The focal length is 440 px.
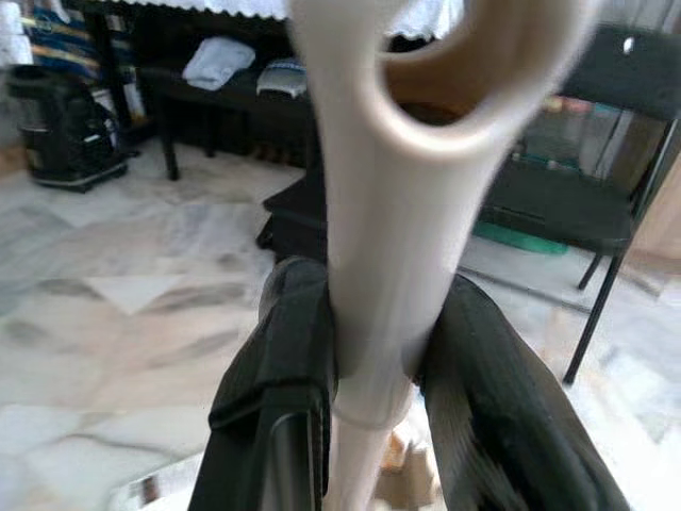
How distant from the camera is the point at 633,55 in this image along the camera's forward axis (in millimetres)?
968

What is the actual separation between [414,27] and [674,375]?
1.141 metres

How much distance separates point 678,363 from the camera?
1.107m

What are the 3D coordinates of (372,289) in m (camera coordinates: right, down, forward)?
(0.005, 0.006, 0.068)

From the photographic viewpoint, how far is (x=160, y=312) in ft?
3.708

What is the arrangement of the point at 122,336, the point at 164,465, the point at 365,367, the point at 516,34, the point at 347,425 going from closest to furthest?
the point at 516,34 < the point at 365,367 < the point at 347,425 < the point at 164,465 < the point at 122,336

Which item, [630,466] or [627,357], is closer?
[630,466]

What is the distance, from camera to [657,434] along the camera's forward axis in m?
0.941

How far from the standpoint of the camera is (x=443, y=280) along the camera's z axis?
6.9 centimetres

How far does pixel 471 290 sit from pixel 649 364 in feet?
4.291

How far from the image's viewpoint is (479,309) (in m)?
0.075

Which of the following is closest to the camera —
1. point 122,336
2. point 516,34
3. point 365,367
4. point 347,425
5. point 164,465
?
point 516,34

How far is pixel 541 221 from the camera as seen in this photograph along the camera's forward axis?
0.894 m

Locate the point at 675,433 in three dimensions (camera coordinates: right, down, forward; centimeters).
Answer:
(74.5, 40.7, 94.7)

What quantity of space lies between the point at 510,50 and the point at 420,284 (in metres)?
0.037

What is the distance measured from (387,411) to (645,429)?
1.144 meters

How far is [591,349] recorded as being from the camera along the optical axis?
1.122 meters

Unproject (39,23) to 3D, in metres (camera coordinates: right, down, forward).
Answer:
(-1.036, -0.781, 1.466)

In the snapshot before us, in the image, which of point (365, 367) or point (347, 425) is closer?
point (365, 367)

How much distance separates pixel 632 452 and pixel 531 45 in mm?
1130

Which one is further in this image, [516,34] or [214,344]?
[214,344]

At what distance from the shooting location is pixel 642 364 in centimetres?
109.5

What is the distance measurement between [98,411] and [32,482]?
0.505 feet
